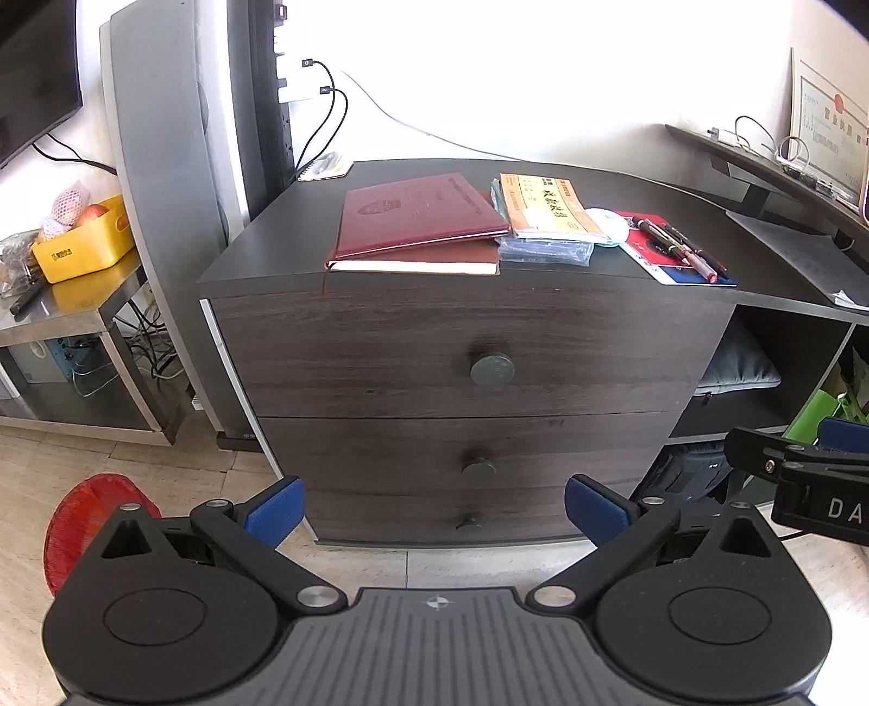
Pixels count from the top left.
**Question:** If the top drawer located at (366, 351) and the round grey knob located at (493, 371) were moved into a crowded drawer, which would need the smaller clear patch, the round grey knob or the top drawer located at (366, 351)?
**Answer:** The round grey knob.

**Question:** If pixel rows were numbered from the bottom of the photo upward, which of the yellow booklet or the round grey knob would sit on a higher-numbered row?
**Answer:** The yellow booklet.

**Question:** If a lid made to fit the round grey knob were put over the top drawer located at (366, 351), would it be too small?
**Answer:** Yes.

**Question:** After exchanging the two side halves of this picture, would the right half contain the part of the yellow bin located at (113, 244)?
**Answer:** Yes.

